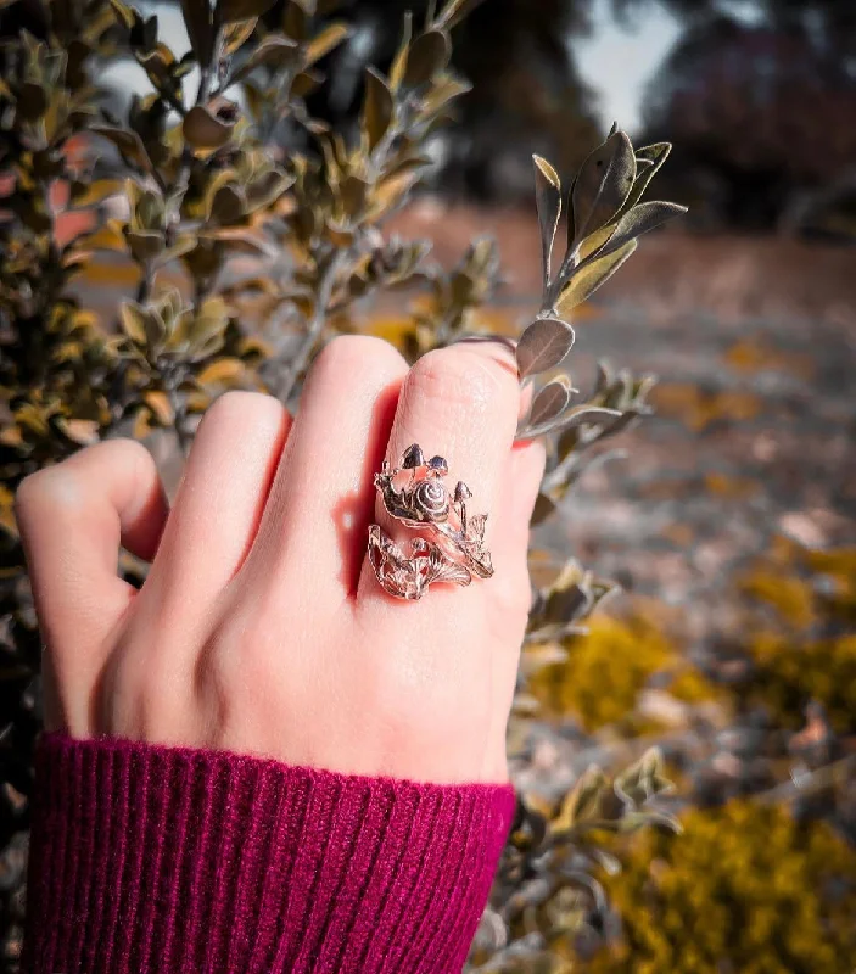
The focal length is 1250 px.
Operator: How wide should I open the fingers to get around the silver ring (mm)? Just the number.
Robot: 21
